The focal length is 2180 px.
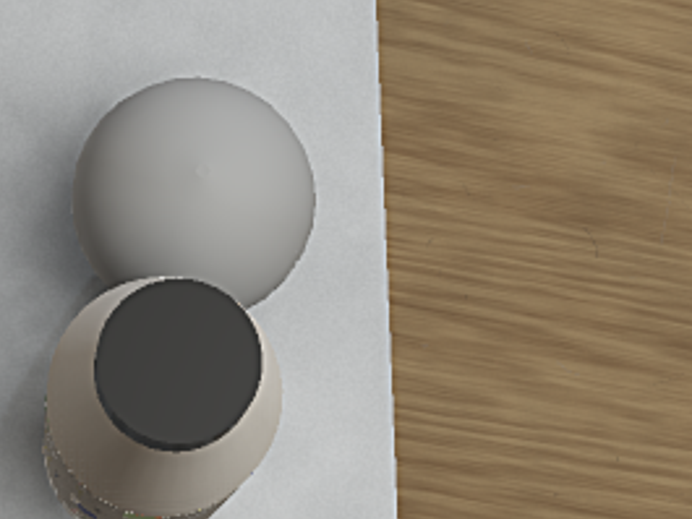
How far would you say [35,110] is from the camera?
1.748 feet

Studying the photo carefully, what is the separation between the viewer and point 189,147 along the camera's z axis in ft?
1.570

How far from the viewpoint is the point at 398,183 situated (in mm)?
1147

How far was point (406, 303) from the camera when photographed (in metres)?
1.134

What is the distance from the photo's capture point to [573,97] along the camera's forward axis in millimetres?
1170

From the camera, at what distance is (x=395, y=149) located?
1150 mm

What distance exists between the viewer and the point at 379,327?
1.753 ft

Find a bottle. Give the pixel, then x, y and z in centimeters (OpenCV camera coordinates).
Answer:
[157,408], at (-3.3, 2.7, 38.6)

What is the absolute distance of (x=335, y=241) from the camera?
537 millimetres

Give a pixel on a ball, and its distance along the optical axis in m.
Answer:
(194, 191), 0.476 m
